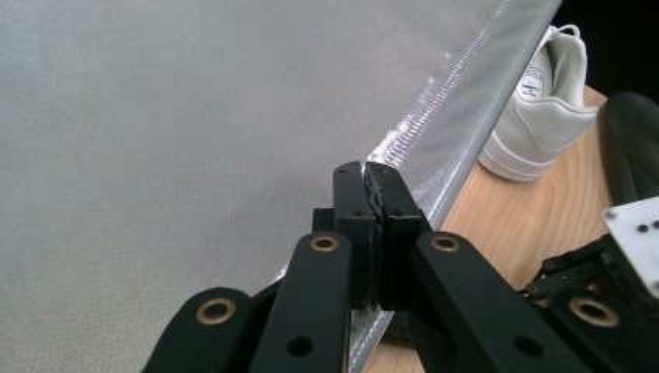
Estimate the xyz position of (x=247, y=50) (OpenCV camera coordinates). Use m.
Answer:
(-0.034, -0.057, 0.142)

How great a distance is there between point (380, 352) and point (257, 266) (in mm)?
211

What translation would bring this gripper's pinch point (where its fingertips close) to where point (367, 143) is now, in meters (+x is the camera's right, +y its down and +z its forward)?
(0.005, -0.019, 0.020)

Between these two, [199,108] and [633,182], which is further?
[633,182]

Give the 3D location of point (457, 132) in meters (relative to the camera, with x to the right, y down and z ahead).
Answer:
(0.048, -0.020, 0.126)

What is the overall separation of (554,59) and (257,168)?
40.6cm

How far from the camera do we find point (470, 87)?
14.4 cm

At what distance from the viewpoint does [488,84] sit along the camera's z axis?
0.14 m

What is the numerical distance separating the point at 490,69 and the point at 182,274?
0.15 m

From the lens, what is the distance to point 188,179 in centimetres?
11.1

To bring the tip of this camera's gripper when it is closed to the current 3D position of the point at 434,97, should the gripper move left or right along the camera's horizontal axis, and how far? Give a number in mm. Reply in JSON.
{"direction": "right", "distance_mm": 36}

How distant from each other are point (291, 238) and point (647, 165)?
0.46 m

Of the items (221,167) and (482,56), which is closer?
(221,167)

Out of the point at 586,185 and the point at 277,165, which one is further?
the point at 586,185

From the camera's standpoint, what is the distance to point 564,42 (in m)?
0.35

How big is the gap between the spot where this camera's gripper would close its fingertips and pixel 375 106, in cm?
4.7

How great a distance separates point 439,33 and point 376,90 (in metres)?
0.05

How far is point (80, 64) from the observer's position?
0.13 m

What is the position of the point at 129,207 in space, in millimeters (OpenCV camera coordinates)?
(-62, 6, 104)

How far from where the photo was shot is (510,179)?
36.2cm

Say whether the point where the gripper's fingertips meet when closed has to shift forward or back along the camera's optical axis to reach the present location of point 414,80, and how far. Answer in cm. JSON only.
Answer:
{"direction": "forward", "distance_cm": 4.1}

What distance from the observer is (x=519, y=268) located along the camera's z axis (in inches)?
12.88

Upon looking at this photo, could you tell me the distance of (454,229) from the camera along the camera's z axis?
33.4 cm

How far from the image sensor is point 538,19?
0.17m

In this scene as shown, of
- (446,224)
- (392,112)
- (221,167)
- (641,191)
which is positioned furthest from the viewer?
(641,191)

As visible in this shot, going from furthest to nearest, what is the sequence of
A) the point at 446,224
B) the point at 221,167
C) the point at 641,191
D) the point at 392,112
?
the point at 641,191, the point at 446,224, the point at 392,112, the point at 221,167

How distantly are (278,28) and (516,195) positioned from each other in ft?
1.06
